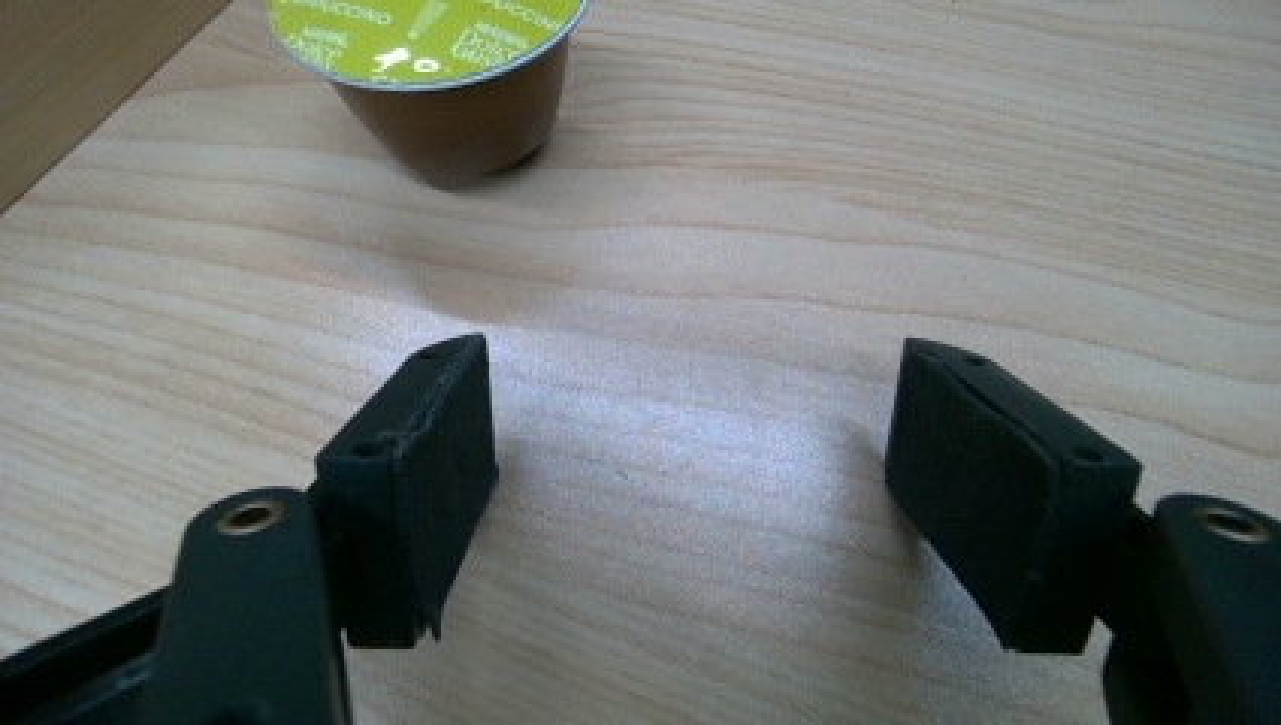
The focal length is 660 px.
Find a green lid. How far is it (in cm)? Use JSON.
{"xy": [379, 43], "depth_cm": 10.0}
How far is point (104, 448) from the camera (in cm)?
10.7
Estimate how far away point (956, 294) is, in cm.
12.3
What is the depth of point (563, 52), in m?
0.112
